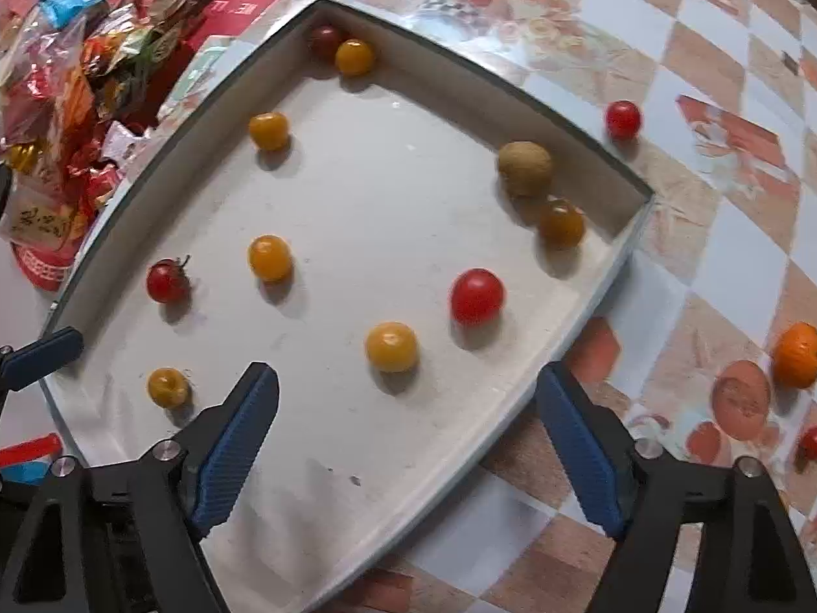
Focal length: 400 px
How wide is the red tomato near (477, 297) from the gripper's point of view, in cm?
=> 2.2 centimetres
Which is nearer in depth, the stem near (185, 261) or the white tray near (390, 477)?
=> the white tray
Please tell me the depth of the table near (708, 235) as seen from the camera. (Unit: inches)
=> 6.6 inches
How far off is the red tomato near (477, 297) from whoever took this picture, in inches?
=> 6.1 inches
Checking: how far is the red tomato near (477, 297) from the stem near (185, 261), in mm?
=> 153 millimetres
